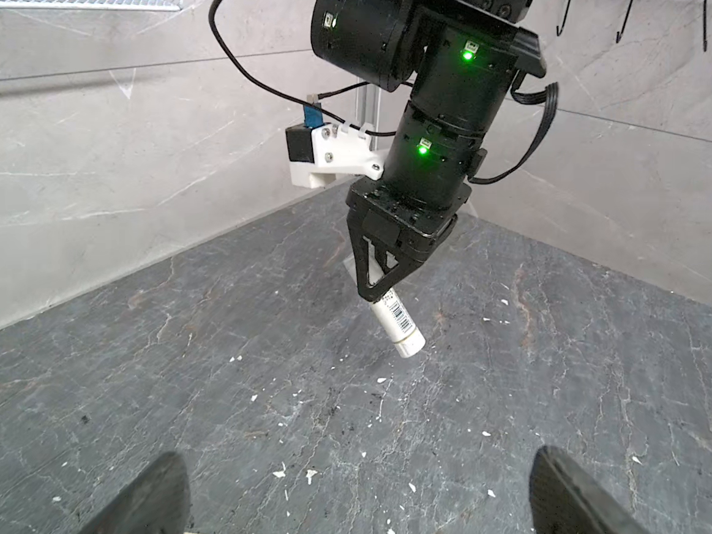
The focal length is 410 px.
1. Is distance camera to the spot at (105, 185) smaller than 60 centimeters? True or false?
true
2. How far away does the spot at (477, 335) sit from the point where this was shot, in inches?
The depth of the spot at (477, 335) is 18.6 inches.
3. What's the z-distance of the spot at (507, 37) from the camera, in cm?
Along the camera's viewing axis, the spot at (507, 37) is 21.9 centimeters out.
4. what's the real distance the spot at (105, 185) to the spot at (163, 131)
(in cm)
From the spot at (105, 185) to the spot at (163, 131) it is 9.6 centimeters.
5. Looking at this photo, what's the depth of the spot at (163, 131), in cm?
The spot at (163, 131) appears at a camera distance of 52.9 centimeters.
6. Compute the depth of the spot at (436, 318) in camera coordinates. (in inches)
The camera sees the spot at (436, 318) at a depth of 19.3 inches.
